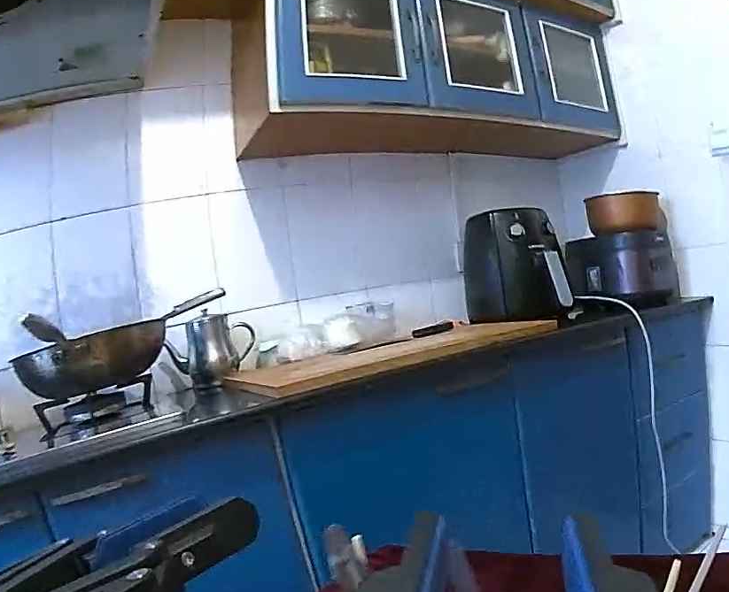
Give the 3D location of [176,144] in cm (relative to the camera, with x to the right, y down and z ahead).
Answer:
(-47.3, -37.8, 125.3)

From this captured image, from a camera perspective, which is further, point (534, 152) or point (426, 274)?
point (534, 152)

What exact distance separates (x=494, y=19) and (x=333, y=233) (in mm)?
724

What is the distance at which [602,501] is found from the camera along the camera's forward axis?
3.587 feet

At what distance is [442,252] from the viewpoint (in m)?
1.550

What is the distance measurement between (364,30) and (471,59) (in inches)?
11.66

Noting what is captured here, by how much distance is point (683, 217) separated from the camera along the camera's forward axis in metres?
1.379

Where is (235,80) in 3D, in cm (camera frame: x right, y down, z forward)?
(-35.1, -54.9, 129.1)

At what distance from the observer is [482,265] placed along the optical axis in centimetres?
133.1

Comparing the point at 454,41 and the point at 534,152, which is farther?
the point at 534,152

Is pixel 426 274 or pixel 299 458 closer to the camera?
pixel 299 458

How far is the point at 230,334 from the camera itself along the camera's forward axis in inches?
47.16

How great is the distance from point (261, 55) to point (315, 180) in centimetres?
39.9

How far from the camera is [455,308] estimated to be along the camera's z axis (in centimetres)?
155.6

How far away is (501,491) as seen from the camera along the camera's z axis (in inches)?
38.03

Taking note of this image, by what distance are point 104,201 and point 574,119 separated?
1246 millimetres

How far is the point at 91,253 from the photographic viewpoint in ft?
3.754

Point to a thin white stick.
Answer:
(700, 576)
